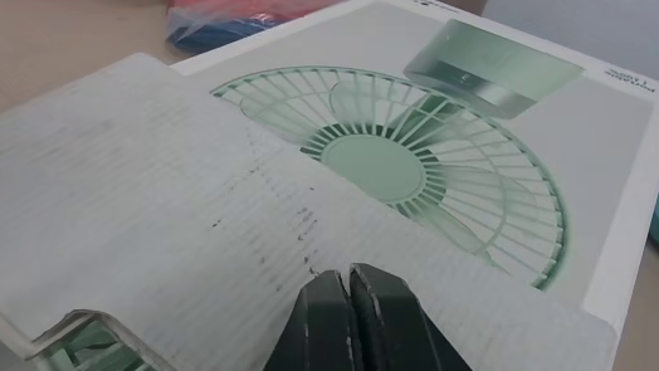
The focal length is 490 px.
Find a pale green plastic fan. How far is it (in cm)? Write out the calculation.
Location: (437, 160)
Edge pixels: (282, 68), (565, 237)
Size in pixels = sqrt((565 - 282)**2 + (237 - 68)**2) = 330 px
Actual size ~ 10.3 cm
Depth = focal length * actual size / size in pixels = 490 * 10.3 / 330 = 15.3 cm
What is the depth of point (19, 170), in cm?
11.4
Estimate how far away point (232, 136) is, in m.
0.133
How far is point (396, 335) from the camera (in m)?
0.074
